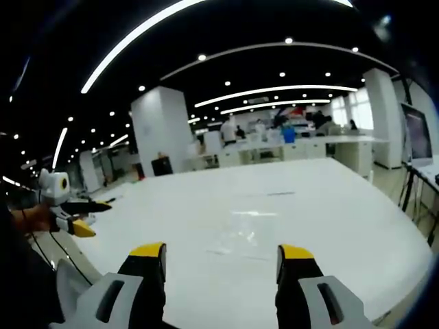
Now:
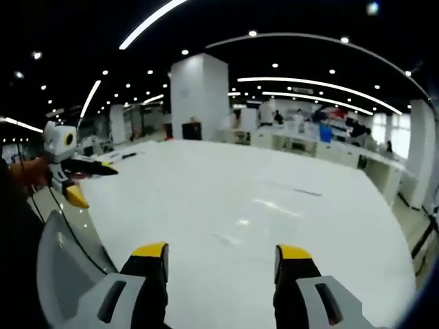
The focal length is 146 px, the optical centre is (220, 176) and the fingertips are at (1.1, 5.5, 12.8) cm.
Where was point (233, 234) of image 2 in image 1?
[222, 246]
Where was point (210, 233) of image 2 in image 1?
[202, 250]
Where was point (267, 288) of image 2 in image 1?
[267, 289]
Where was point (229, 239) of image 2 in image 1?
[220, 251]
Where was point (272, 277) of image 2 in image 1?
[274, 277]
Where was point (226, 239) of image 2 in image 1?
[217, 251]
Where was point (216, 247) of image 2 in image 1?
[211, 260]
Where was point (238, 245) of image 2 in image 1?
[230, 254]
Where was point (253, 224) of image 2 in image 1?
[239, 233]
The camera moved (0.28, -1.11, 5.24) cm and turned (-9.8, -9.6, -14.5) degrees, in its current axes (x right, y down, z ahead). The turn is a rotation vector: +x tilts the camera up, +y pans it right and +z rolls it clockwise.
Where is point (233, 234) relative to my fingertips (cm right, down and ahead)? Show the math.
In image 1: (222, 246)
Lens distortion: too large to triangulate
Depth by eye ≈ 33.6 cm
Right of the camera ≈ 3.3 cm
Down from the camera ≈ 14.2 cm
From the fingertips = (right, down, depth) - fingertips = (3.3, 14.2, 33.6) - (1.1, 5.5, 12.8) = (2.2, 8.7, 20.8) cm
Would the fingertips close on that exact spot? no
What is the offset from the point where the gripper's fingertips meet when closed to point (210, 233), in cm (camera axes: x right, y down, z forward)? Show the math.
In image 1: (202, 250)
Lens distortion: too large to triangulate
Depth by eye ≈ 34.0 cm
Right of the camera ≈ -2.4 cm
Down from the camera ≈ 14.0 cm
From the fingertips = (right, down, depth) - fingertips = (-2.4, 14.0, 34.0) - (1.1, 5.5, 12.8) = (-3.5, 8.5, 21.2) cm
Would the fingertips close on that exact spot? no
